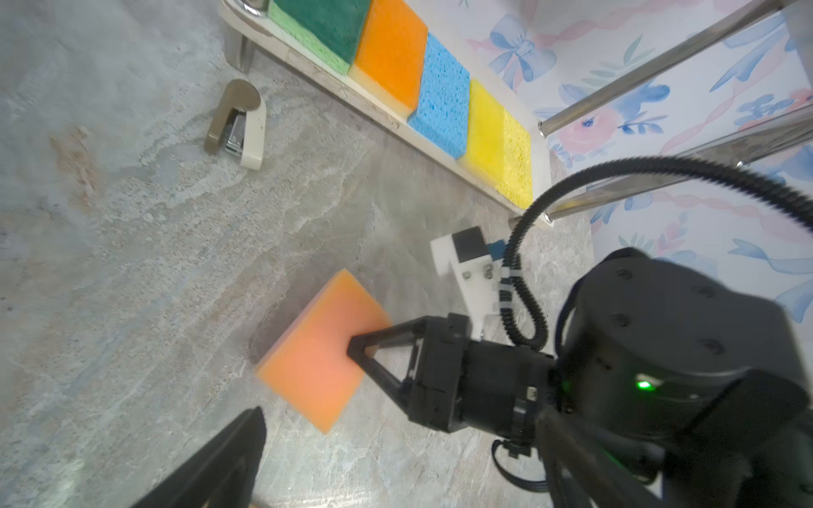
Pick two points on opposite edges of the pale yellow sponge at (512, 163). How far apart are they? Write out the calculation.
Real span ≈ 12.5 cm
Edge pixels: (511, 115), (514, 203)
Apparent span = √((514 − 511)² + (203 − 115)²) = 88 px
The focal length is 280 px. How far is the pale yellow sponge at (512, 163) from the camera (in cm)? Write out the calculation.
Distance = focal length × real span / apparent span = 280 × 12.5 / 88 = 39.8 cm
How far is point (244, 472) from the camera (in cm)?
8.2
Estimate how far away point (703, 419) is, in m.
0.116
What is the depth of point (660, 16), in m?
0.460
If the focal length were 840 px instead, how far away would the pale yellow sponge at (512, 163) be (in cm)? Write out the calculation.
Distance = focal length × real span / apparent span = 840 × 12.5 / 88 = 119.3 cm
